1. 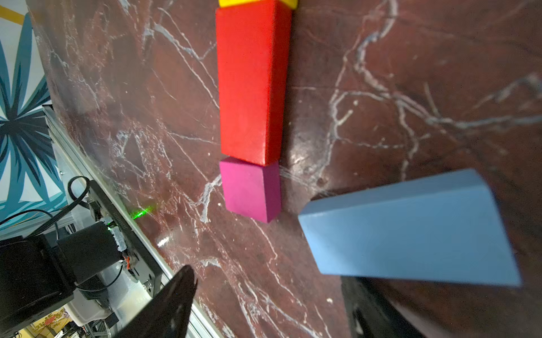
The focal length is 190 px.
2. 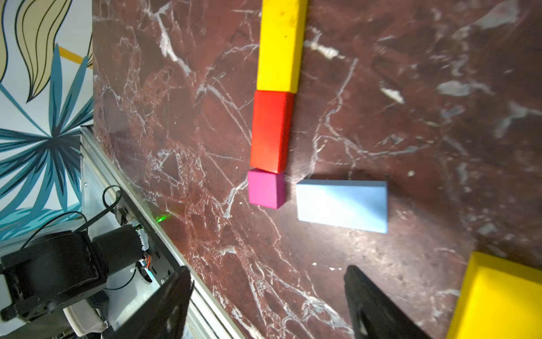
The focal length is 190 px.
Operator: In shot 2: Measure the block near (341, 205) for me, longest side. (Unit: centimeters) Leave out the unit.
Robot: 6.0
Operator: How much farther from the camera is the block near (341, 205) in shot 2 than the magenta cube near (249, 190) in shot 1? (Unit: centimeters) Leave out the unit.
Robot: 3.3
